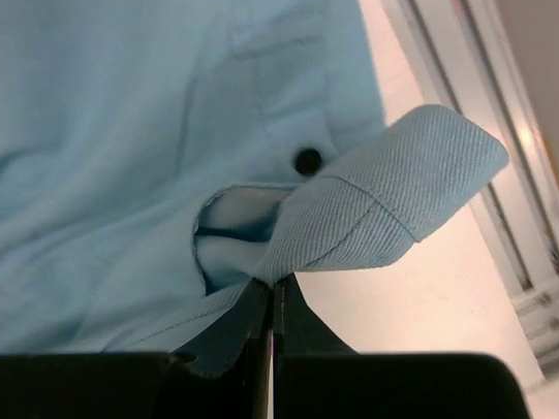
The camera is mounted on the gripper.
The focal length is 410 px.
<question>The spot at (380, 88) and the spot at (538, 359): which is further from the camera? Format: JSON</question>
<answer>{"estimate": "spot at (538, 359)"}</answer>
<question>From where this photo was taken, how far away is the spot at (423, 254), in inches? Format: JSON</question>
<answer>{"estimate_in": 12}</answer>
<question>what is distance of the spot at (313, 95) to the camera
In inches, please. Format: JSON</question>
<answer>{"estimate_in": 10}</answer>
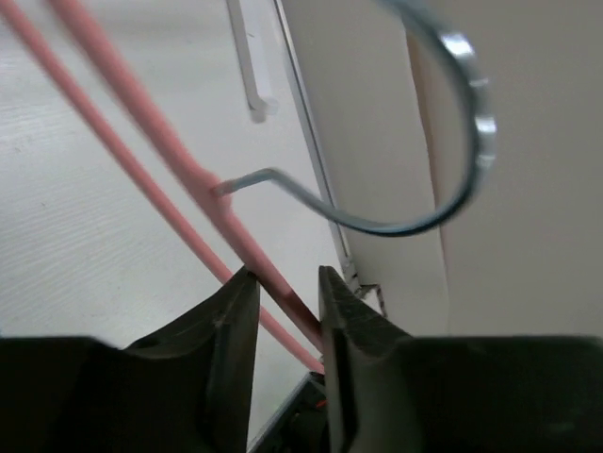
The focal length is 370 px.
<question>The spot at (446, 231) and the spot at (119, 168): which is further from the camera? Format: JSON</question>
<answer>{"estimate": "spot at (446, 231)"}</answer>
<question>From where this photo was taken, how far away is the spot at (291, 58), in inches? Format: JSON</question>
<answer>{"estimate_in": 23}</answer>
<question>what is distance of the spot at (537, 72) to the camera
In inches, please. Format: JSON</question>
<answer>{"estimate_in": 20}</answer>
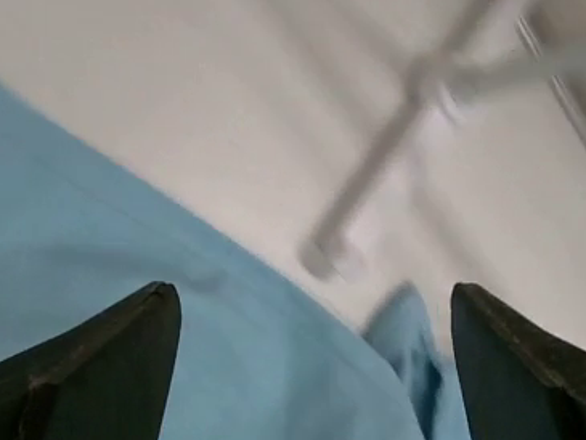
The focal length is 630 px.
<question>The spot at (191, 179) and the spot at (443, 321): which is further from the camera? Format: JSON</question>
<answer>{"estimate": "spot at (443, 321)"}</answer>
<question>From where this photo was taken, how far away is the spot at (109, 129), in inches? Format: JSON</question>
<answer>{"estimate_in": 14}</answer>
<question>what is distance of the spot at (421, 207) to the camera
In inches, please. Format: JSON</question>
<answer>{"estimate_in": 19}</answer>
